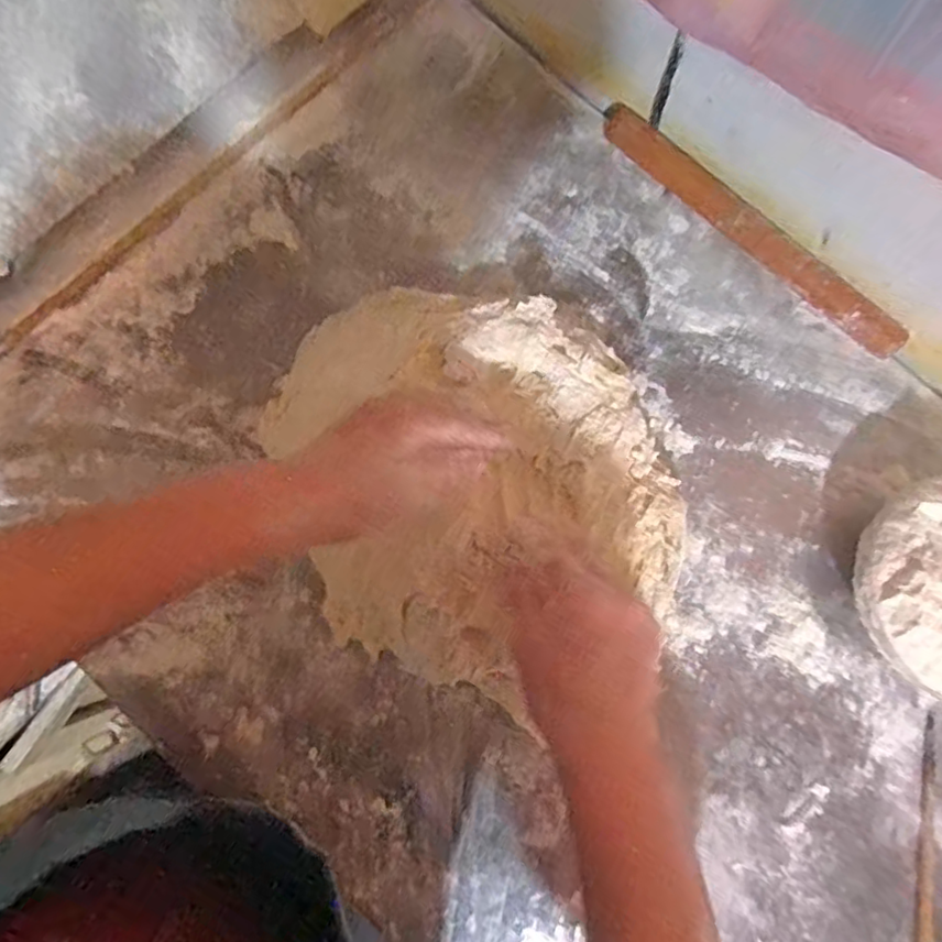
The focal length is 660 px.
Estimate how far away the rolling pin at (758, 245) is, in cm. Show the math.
Opposite edges: (604, 113), (899, 349)
Actual size ≈ 30.2 cm
Apparent size = √((899 − 604)² + (349 − 113)²) = 378 px
Depth = focal length × actual size ÷ apparent size = 660 × 30.2 ÷ 378 = 52.7 cm
